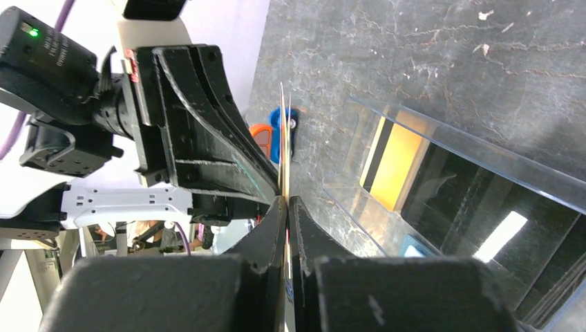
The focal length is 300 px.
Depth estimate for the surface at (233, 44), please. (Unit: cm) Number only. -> 71.7
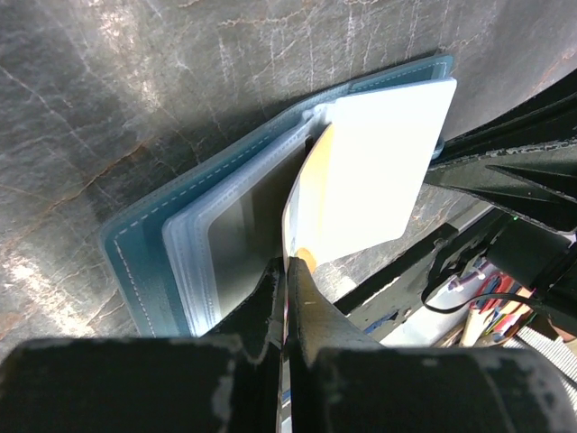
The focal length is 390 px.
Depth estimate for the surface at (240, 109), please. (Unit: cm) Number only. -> 12.1
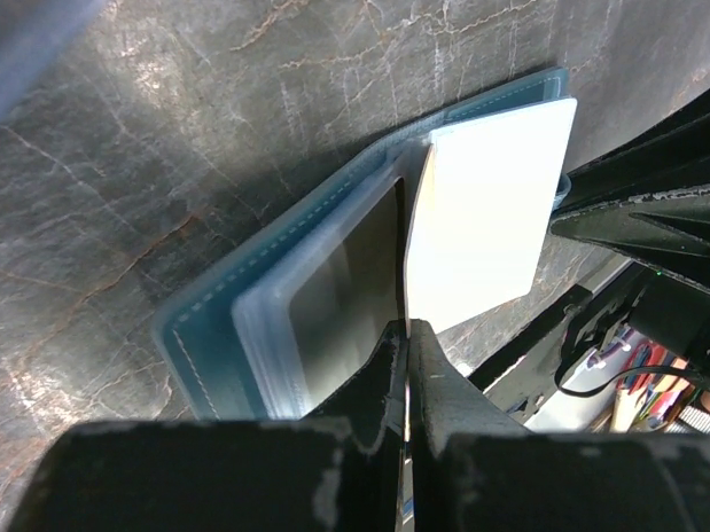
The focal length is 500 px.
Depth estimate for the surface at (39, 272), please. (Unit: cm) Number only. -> 10.3
